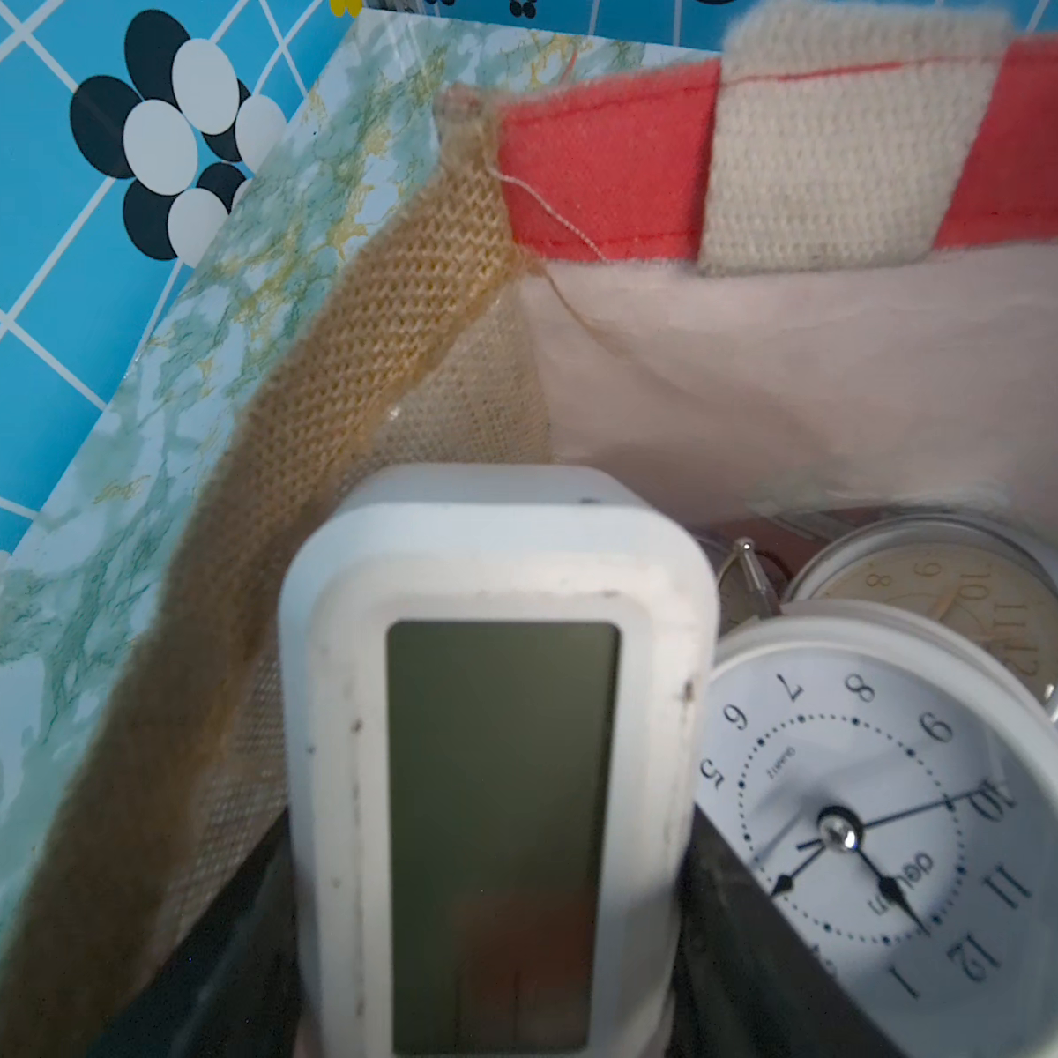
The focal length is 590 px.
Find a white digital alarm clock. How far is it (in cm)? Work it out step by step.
Position in the image: (495, 614)
Opposite edges: (287, 761), (695, 761)
Size in the image = 695 - 287 = 408 px
Actual size ≈ 4.9 cm
Depth = focal length * actual size / size in the image = 590 * 4.9 / 408 = 7.1 cm
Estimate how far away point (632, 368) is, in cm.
13.6
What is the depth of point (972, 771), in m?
0.110
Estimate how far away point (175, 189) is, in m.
0.435
